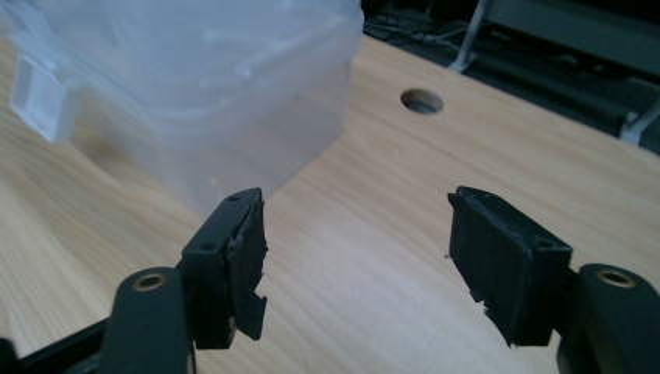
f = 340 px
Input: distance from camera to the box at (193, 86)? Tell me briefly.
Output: From where the picture was taken, the box at (193, 86) is about 19.4cm away.
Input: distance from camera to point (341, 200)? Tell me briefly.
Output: From where the picture was taken, point (341, 200) is about 29.1cm away.
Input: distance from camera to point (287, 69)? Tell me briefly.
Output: From where the picture was taken, point (287, 69) is about 22.9cm away.
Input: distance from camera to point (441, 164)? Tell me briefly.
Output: From where the picture was taken, point (441, 164) is about 32.7cm away.
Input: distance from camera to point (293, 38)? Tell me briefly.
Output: From where the picture was taken, point (293, 38) is about 22.8cm away.
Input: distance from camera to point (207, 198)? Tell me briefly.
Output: From where the picture was taken, point (207, 198) is about 25.1cm away.
